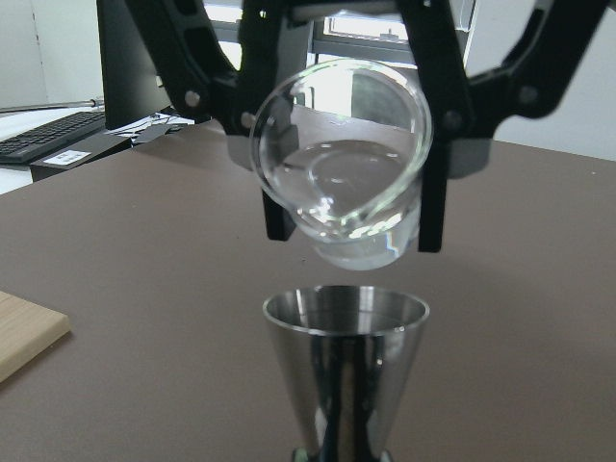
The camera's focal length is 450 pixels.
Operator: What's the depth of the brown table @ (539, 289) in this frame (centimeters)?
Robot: around 52.4 centimeters
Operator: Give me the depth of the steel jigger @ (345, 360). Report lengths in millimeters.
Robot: around 111 millimeters
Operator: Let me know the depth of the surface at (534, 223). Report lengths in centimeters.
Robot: around 69.1 centimeters
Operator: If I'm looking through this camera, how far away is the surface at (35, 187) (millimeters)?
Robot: around 660 millimeters
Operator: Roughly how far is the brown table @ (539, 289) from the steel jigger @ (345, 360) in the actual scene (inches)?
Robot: around 19.3 inches
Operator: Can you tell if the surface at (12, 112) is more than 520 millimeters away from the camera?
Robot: yes
